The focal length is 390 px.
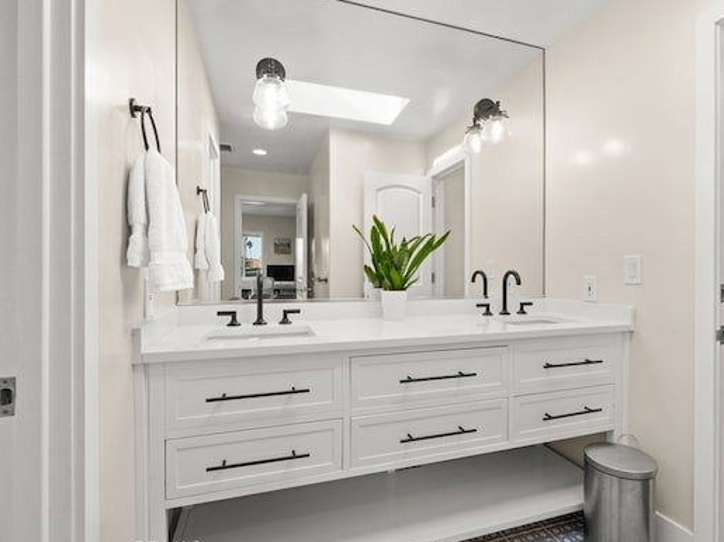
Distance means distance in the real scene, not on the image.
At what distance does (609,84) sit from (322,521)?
2250 millimetres

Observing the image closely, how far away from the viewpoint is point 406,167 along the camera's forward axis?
2032mm

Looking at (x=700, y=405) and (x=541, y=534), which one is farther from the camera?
(x=541, y=534)

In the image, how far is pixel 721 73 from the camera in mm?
1250

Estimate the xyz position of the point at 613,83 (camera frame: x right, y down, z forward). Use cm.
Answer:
(118, -88, 168)

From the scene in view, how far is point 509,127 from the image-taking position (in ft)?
7.11

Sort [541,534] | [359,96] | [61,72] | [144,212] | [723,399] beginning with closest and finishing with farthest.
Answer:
[61,72]
[144,212]
[723,399]
[541,534]
[359,96]

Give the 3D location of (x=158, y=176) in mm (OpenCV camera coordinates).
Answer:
(-531, -252, 1065)

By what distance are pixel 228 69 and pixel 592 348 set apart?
6.81 feet

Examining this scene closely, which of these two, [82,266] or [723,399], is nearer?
[82,266]

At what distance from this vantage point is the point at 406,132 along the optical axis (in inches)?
80.0

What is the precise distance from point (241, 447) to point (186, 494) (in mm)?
185

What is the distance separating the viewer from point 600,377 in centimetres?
159

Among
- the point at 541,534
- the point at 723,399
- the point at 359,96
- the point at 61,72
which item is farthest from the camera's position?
the point at 359,96

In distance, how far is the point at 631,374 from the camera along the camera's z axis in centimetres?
161

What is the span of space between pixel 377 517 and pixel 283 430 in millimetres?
581

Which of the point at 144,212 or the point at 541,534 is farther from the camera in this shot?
the point at 541,534

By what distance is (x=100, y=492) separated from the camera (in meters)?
0.88

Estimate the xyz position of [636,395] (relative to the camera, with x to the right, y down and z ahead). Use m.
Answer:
(1.20, 0.54, 1.59)

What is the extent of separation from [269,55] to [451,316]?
61.0 inches

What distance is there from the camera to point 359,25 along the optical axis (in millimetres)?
1866

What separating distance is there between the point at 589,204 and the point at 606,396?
915 mm

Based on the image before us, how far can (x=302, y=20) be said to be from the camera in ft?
5.97
